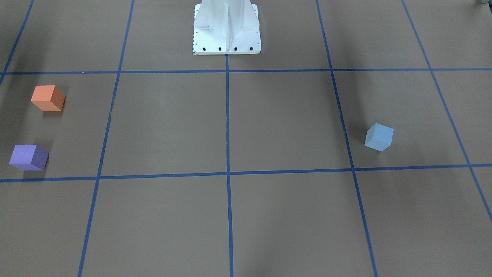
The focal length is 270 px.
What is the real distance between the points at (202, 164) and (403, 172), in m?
0.653
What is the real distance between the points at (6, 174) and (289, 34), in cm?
108.3
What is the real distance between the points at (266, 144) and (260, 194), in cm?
16.7
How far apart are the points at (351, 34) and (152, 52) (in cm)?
81.7
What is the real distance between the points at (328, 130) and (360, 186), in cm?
20.9
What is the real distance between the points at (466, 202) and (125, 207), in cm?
104.8
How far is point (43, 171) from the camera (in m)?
0.808
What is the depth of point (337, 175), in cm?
84.8
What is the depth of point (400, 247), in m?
0.764
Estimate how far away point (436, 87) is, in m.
1.014
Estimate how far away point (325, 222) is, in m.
0.784
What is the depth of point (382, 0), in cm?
119.6
